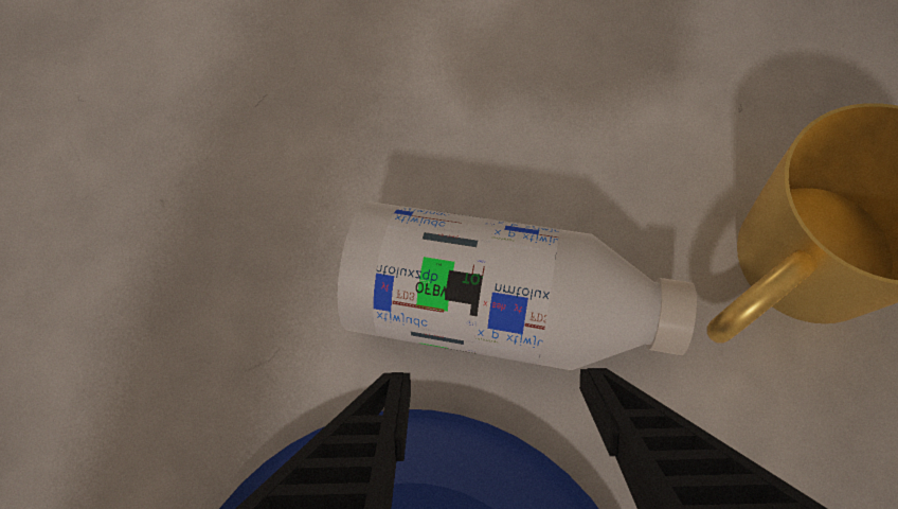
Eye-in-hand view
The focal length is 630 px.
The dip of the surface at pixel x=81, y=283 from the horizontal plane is 0°.
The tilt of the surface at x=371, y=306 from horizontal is 51°.
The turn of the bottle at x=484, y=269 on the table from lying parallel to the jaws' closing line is 12°.
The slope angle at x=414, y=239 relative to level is 11°.
